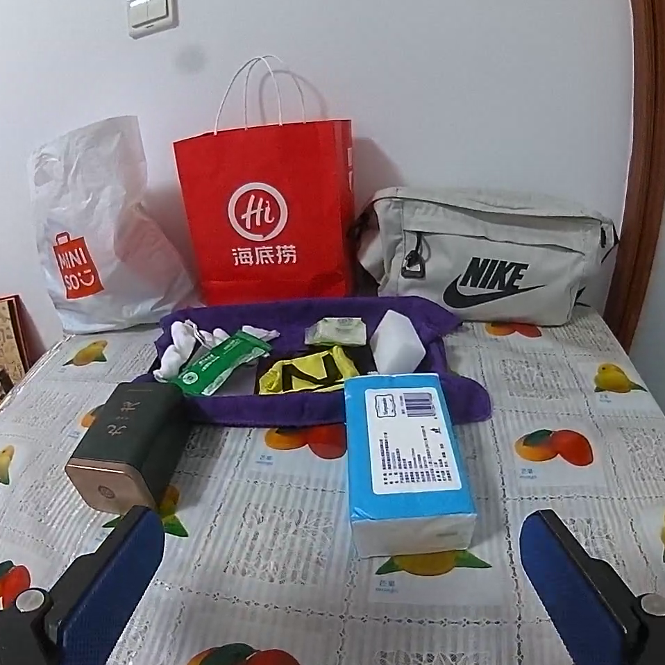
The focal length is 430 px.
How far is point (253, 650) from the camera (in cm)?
25.1
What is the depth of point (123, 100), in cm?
53.5
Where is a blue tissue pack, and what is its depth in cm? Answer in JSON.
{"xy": [409, 482], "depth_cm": 29.5}
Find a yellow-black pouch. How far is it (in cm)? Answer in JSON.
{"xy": [316, 372], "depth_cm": 46.5}
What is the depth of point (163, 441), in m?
0.36
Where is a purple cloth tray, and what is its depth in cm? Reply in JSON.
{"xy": [289, 409], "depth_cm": 41.4}
